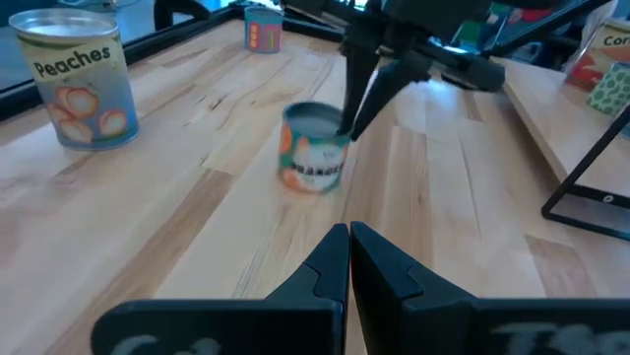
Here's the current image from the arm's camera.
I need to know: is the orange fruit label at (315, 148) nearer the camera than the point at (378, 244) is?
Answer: No
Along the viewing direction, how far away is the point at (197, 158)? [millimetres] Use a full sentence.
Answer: In this image, the depth of the point at (197, 158) is roughly 301 millimetres.
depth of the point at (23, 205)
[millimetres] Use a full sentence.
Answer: The range from the camera to the point at (23, 205) is 228 millimetres.
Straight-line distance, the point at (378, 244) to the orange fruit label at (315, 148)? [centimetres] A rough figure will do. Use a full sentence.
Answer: A straight line from the point at (378, 244) to the orange fruit label at (315, 148) would be 18 centimetres long.
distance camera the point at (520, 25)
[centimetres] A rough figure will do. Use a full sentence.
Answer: The point at (520, 25) lies at roughly 61 centimetres from the camera.
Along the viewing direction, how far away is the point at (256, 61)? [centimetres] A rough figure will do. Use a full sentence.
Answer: The distance between the lens and the point at (256, 61) is 51 centimetres.
